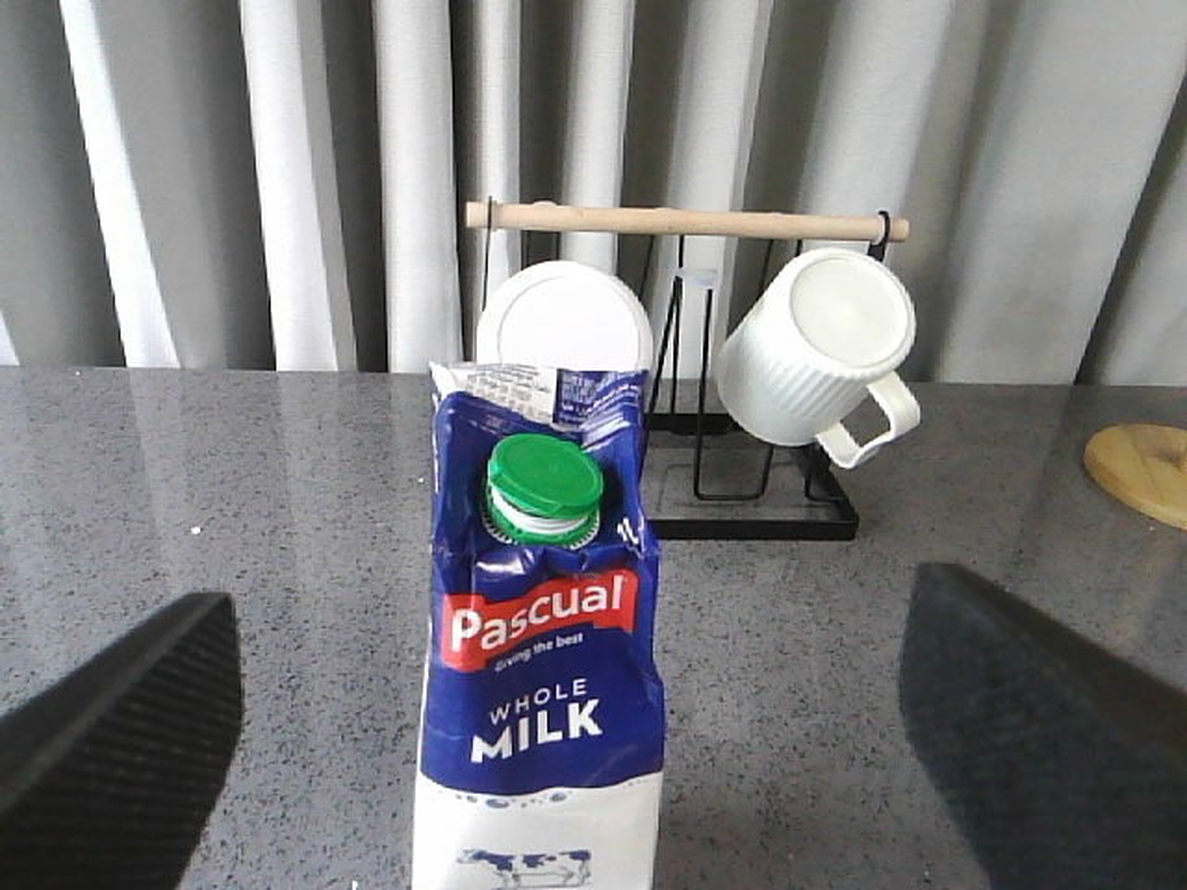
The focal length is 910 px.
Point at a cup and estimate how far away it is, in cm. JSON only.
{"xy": [822, 343], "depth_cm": 44.7}
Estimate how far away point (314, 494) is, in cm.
53.9
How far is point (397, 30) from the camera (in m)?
0.556
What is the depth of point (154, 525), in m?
0.503
